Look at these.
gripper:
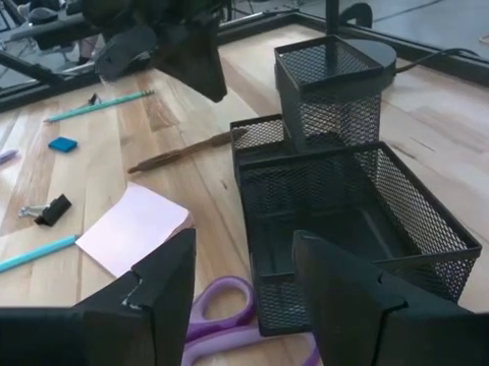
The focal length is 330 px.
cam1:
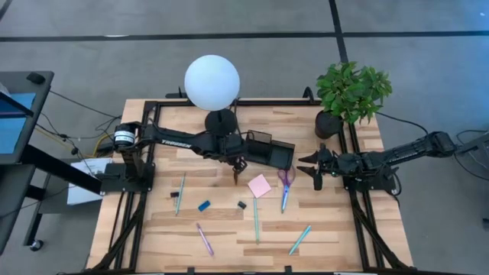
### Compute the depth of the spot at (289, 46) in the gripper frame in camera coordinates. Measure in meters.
Around 0.293 m.

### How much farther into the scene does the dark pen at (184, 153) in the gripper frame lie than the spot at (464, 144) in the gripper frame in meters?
About 0.060 m further away.

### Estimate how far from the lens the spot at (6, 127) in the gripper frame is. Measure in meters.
The camera is 0.527 m from the spot at (6, 127) in the gripper frame.

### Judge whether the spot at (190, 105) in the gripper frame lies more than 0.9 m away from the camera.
No

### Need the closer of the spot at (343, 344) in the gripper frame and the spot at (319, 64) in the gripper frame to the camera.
The spot at (343, 344) in the gripper frame, by the look of it.

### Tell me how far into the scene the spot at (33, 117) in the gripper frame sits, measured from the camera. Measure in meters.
Around 0.540 m.

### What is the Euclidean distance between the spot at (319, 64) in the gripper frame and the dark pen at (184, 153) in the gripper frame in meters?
Best guess: 0.173 m.

